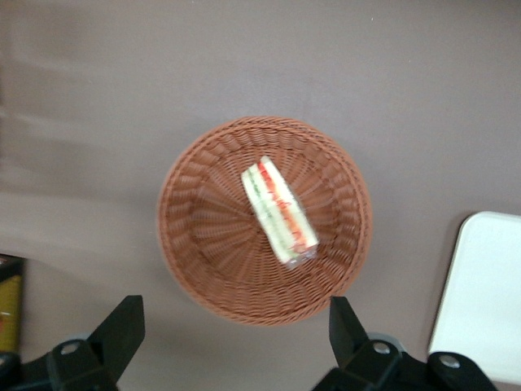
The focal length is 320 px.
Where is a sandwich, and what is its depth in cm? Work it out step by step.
Pixel: (278, 209)
Edges: (260, 222), (297, 201)
Size in the image = sqrt((297 - 260)**2 + (222 - 201)**2) = 43 px
Physical size ~ 5.2 cm
Depth = focal length * physical size / size in the image = 320 * 5.2 / 43 = 38.7 cm
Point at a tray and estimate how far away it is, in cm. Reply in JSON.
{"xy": [479, 302], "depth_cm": 49.5}
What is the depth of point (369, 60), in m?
0.447
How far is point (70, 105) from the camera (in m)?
0.465
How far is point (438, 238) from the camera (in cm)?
48.4
